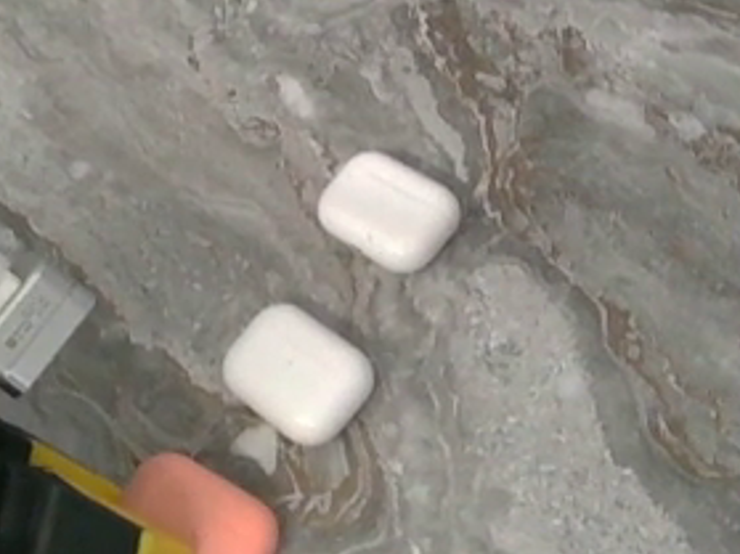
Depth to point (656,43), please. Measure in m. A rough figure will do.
~0.49 m.
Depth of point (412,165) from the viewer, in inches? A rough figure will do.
~19 in.
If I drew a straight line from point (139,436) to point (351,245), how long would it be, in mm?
~120 mm.
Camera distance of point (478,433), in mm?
~415 mm.
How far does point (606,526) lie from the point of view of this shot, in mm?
~390 mm.
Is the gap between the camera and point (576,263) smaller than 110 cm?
Yes.
